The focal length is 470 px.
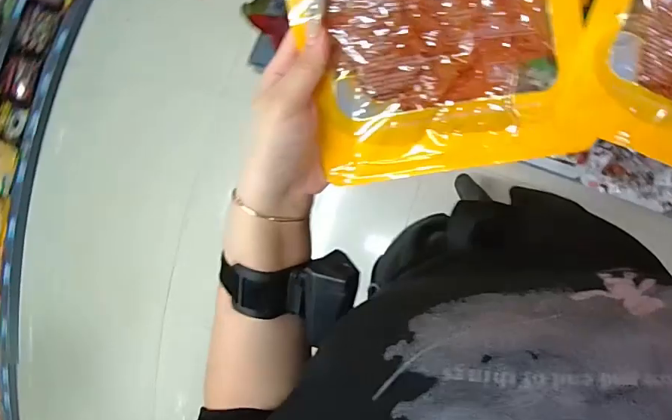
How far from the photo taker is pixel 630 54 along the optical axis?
0.733 ft

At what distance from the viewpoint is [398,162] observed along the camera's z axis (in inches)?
11.43

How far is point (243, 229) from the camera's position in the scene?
30.6 centimetres

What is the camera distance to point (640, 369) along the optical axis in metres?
0.149

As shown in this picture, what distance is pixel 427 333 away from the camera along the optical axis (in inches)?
7.82

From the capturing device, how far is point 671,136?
23.2 cm

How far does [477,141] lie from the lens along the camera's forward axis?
0.273m

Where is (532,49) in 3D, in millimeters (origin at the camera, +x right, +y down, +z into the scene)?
(109, -97, 244)

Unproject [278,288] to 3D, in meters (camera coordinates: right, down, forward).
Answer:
(-0.040, 0.052, 0.316)

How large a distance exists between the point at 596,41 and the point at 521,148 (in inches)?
3.24

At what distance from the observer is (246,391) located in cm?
33.0

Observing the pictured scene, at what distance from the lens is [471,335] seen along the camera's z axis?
0.188 metres

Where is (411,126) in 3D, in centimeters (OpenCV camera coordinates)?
(4.5, -5.1, 28.1)
